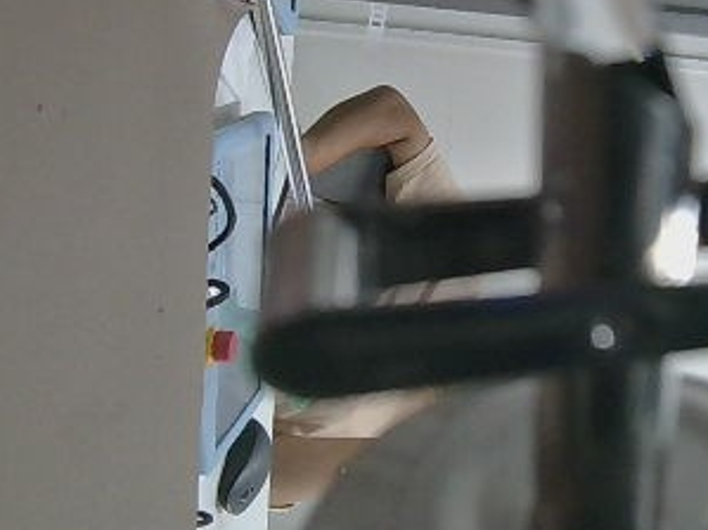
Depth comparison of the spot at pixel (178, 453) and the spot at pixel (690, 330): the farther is the spot at pixel (178, 453).
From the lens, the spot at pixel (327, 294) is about 146 mm away.
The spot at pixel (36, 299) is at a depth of 411 mm.
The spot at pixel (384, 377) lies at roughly 130 mm from the camera.
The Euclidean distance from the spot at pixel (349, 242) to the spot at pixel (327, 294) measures 8 mm.
